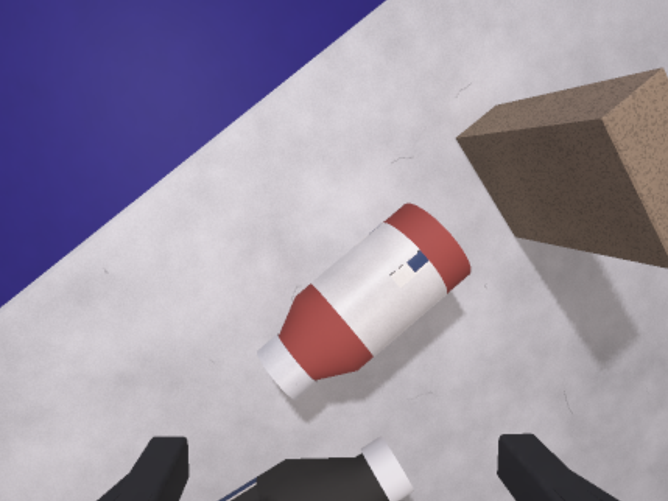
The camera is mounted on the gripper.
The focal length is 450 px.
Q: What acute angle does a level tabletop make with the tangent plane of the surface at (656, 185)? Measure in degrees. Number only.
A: 0
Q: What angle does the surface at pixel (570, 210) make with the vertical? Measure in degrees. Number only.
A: 0
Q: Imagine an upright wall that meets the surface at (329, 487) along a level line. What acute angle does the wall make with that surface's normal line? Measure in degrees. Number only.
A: 63
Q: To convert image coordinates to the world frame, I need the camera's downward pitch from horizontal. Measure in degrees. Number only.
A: 71
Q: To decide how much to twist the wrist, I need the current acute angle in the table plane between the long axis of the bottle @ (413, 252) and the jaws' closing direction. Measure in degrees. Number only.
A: 38
